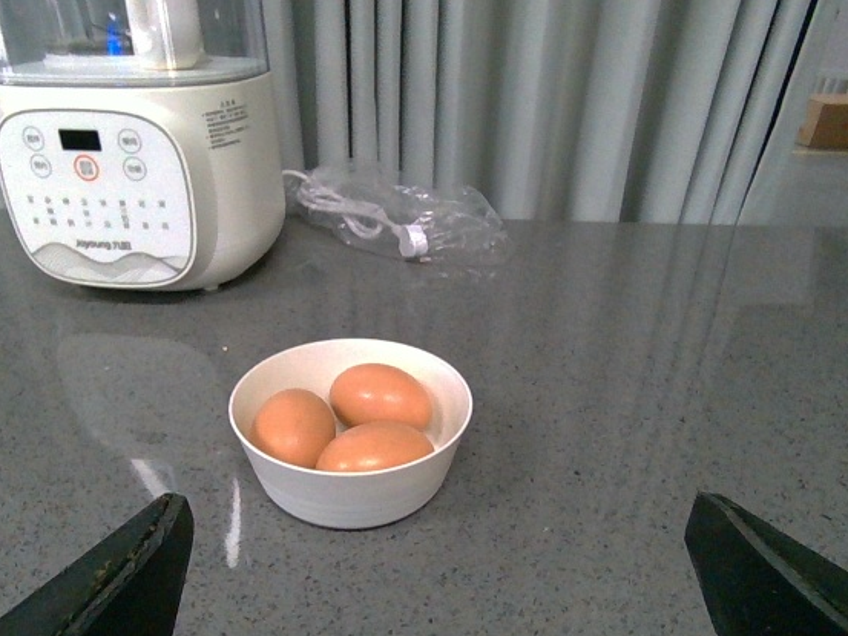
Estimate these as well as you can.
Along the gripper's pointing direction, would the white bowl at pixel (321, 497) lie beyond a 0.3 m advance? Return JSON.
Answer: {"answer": false}
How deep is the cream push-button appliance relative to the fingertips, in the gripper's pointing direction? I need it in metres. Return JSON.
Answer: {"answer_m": 0.373}
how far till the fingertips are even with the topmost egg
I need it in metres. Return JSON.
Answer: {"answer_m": 0.201}
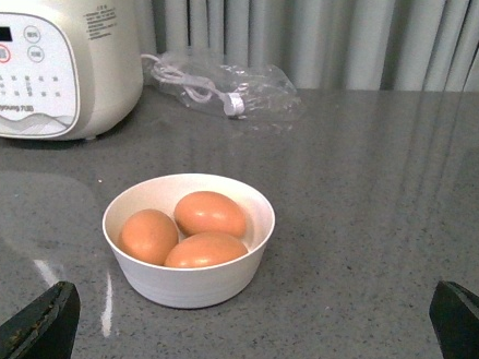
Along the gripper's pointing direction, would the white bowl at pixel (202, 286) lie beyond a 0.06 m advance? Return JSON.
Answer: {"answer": true}
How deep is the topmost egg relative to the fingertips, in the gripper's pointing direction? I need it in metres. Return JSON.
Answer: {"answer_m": 0.201}
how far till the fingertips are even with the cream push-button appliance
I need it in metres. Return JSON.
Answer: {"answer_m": 0.374}
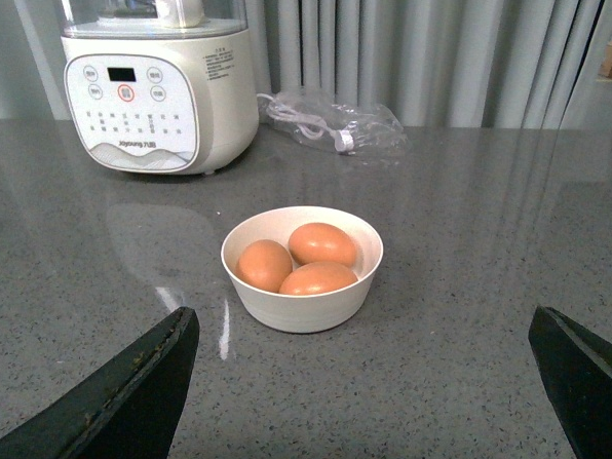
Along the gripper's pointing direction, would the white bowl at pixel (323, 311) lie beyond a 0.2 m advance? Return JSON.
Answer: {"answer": false}
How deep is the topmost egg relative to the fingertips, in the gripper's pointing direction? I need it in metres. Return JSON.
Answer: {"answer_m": 0.201}
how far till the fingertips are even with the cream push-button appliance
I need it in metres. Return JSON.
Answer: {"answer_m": 0.374}
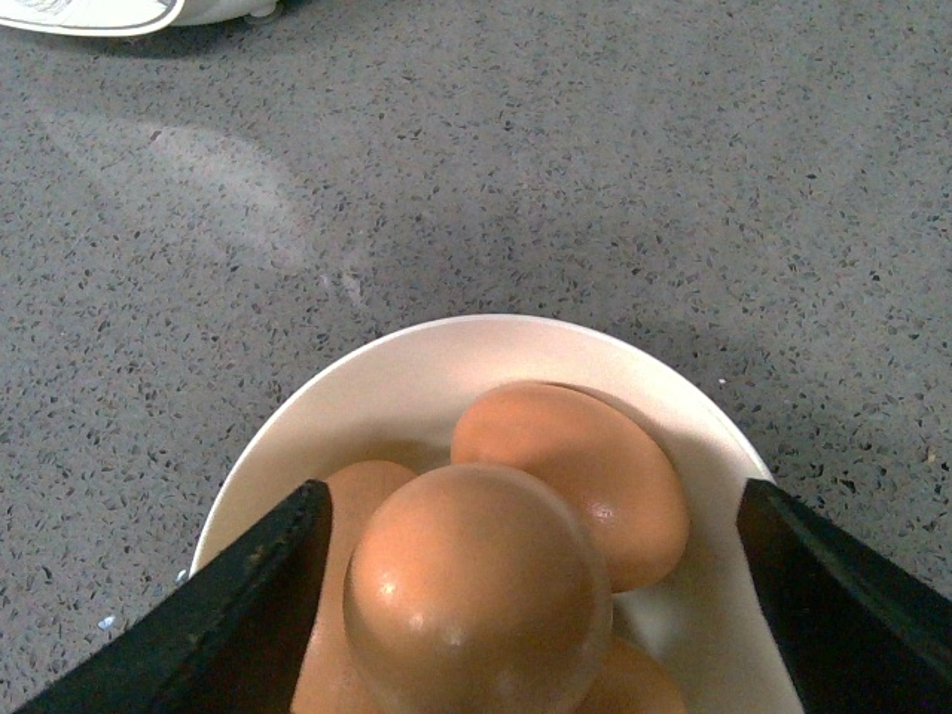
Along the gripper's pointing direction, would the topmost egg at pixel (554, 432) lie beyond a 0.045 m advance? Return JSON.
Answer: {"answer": false}
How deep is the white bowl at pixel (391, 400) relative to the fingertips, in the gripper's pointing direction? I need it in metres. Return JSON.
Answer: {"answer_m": 0.041}
